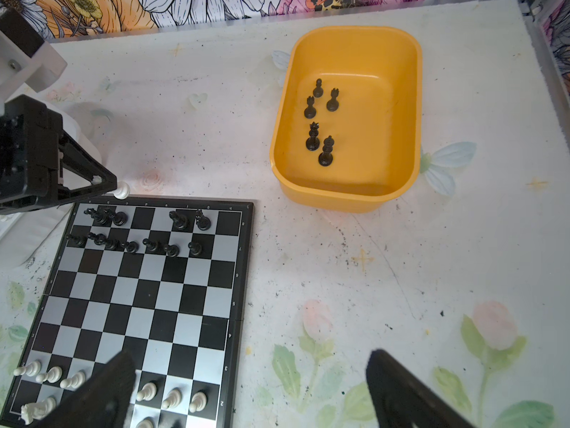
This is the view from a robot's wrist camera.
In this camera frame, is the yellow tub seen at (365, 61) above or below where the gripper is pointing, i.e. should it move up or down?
Up.
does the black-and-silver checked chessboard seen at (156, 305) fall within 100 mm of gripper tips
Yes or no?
No.
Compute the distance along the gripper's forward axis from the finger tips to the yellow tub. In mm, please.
361 mm.
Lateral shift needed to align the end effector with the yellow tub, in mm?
Right: 177 mm.
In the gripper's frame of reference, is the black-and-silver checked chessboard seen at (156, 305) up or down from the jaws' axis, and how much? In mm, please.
Down: 132 mm.
